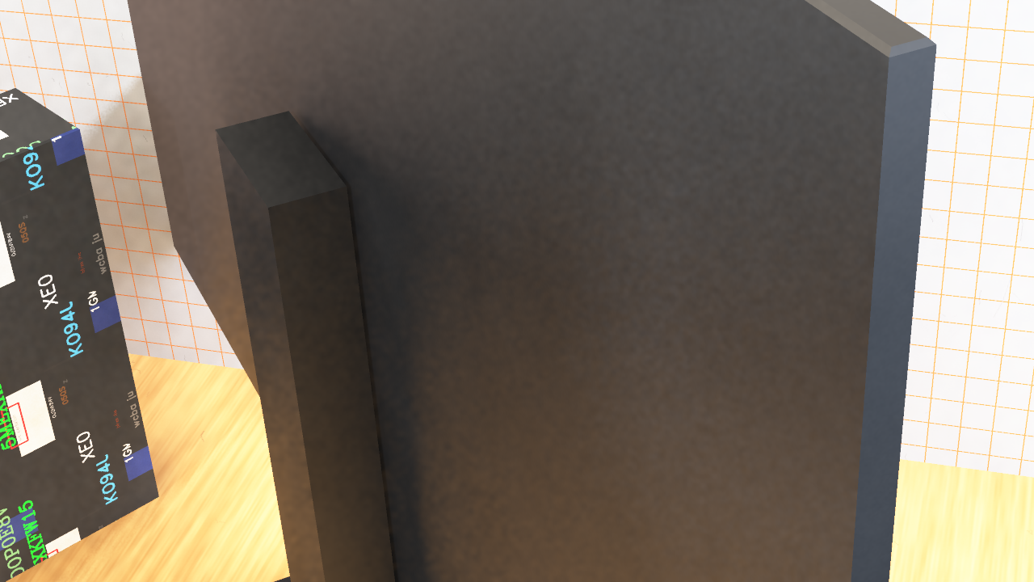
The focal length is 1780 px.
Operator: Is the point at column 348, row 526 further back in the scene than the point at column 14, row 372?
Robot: Nope.
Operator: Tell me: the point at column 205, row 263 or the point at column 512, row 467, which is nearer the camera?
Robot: point at column 512, row 467
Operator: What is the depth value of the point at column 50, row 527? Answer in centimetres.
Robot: 81.7
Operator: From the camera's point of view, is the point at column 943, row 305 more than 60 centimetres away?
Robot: Yep.
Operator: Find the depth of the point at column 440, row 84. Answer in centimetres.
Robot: 43.3
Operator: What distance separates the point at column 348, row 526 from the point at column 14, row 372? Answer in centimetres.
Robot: 23.1
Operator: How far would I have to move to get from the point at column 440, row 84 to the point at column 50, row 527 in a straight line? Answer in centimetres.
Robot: 45.9
